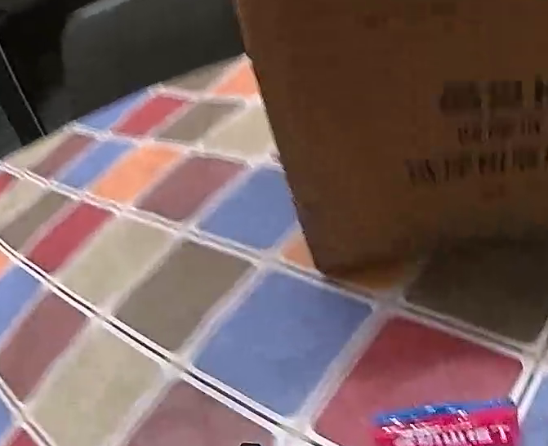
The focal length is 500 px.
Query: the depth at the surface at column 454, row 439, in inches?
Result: 6.1 in
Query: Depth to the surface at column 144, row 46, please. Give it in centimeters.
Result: 59.9 cm
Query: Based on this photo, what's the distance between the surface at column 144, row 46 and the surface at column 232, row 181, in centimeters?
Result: 34.8 cm
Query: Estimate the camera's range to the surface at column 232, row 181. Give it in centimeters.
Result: 35.0 cm
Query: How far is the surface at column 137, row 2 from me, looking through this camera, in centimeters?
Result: 59.0 cm
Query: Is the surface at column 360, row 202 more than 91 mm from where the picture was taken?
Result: yes
